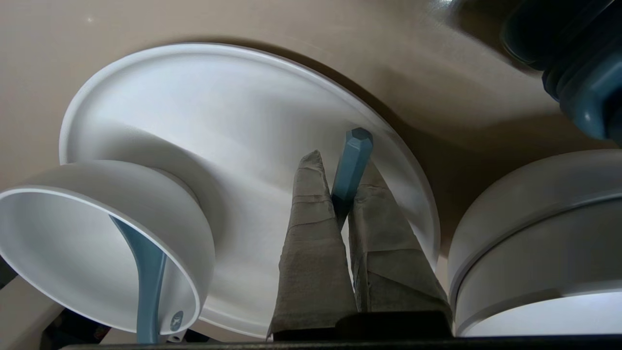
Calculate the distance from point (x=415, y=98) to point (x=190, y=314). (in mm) They're about 170 millimeters apart.
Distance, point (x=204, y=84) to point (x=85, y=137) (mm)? The distance is about 94 millimeters.
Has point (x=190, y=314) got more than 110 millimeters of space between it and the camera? Yes
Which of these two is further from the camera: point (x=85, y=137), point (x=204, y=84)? Point (x=85, y=137) sits farther back.
